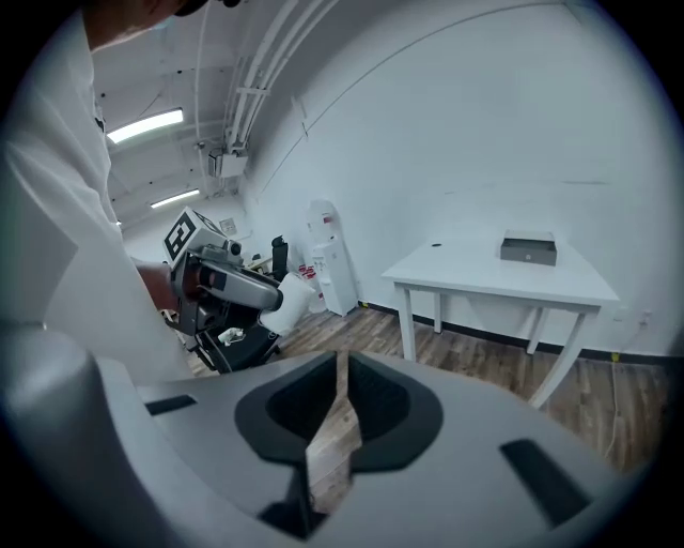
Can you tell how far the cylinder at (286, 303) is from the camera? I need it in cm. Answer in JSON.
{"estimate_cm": 17.1}

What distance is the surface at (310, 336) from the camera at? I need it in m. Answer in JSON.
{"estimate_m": 1.656}

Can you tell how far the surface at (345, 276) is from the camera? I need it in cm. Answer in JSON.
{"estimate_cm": 180.7}

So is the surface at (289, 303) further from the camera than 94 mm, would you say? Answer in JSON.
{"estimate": true}

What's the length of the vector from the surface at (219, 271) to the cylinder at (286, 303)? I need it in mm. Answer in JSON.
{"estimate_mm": 87}

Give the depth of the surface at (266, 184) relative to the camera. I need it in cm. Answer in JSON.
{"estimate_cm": 251.5}

